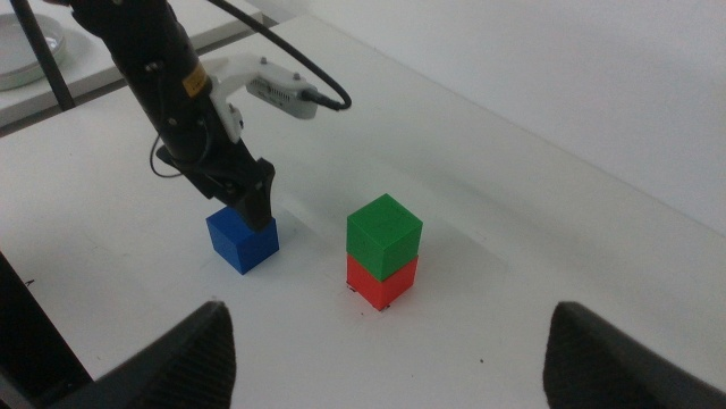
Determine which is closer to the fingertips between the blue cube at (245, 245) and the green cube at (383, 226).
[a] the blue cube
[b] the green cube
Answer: b
